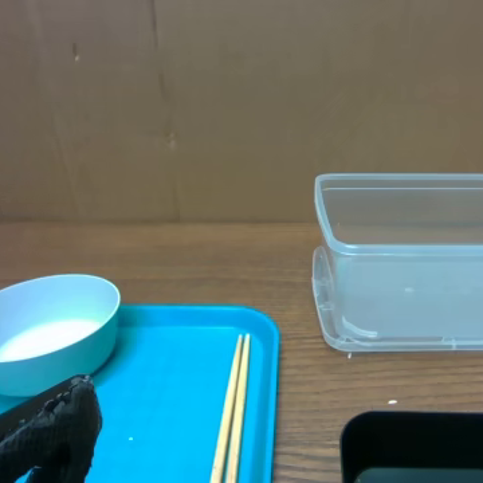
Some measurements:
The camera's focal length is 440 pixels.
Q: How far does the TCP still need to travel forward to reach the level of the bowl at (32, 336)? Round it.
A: 0.24 m
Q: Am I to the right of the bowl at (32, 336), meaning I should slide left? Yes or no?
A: yes
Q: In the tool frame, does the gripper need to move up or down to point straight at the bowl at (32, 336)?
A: down
